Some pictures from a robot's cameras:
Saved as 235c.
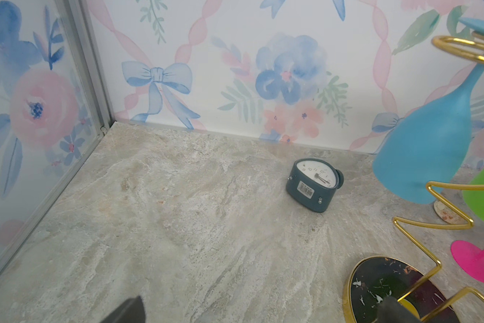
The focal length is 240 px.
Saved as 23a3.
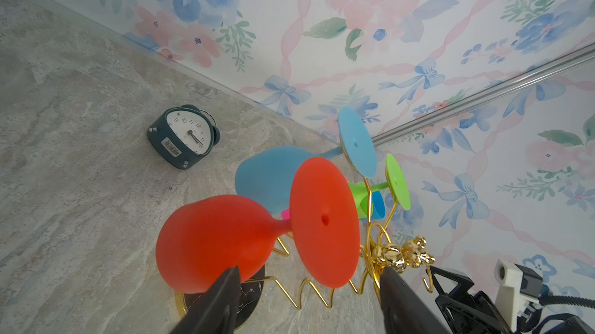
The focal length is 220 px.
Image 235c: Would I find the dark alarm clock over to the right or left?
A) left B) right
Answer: B
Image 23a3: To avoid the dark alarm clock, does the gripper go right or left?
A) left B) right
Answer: B
